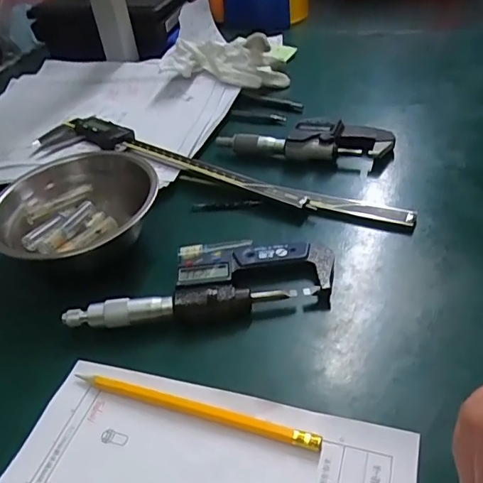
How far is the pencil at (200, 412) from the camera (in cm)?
28.5
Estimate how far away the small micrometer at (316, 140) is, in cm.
47.4
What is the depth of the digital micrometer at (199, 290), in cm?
35.0
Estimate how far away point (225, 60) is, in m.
0.561
